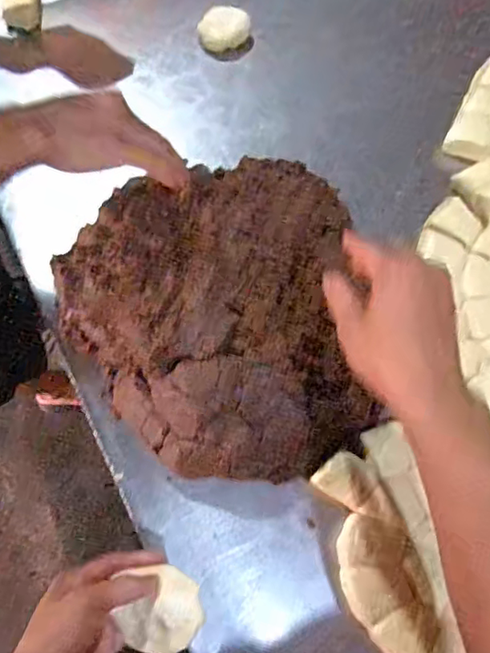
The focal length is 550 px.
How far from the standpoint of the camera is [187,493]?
53.5 cm

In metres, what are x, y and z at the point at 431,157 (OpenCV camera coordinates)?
(0.231, -0.203, 0.770)

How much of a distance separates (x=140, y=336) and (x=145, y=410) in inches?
2.88

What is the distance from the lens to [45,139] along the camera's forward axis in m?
0.484

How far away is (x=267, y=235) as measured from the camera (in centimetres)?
55.6

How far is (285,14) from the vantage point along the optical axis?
0.836m

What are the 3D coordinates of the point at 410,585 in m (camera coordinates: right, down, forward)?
(0.156, 0.244, 0.497)

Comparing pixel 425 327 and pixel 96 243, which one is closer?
pixel 425 327

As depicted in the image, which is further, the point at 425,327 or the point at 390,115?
the point at 390,115

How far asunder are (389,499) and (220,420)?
189 mm

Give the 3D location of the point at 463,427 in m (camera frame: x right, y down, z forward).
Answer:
(0.132, 0.064, 0.342)

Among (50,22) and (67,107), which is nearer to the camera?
(67,107)

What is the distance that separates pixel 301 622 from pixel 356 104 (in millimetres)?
643

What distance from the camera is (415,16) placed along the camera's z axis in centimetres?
87.7

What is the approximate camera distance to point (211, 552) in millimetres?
518

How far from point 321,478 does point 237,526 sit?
9.7 cm

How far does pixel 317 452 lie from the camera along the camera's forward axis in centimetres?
53.7

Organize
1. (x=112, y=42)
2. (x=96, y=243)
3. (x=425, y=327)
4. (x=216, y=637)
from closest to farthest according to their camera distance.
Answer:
1. (x=425, y=327)
2. (x=216, y=637)
3. (x=96, y=243)
4. (x=112, y=42)

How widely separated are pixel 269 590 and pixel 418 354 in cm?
29.1

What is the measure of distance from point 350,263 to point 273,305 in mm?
121

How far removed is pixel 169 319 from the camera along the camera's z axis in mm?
501

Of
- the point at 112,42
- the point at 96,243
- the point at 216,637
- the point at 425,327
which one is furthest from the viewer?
the point at 112,42

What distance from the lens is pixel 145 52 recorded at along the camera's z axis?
30.88 inches
